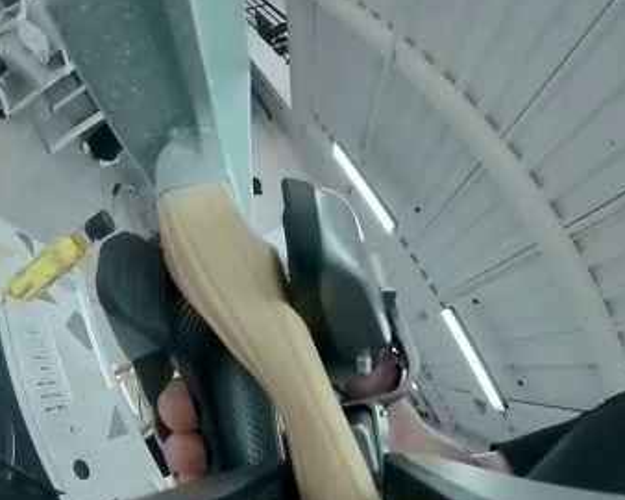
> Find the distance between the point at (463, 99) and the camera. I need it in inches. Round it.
roughly 71 in
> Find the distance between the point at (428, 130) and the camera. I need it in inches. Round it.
roughly 93 in
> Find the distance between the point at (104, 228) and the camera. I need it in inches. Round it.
roughly 14 in
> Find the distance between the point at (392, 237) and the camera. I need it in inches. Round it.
roughly 152 in
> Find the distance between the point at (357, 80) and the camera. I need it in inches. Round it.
roughly 117 in
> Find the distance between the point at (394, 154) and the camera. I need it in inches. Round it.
roughly 118 in
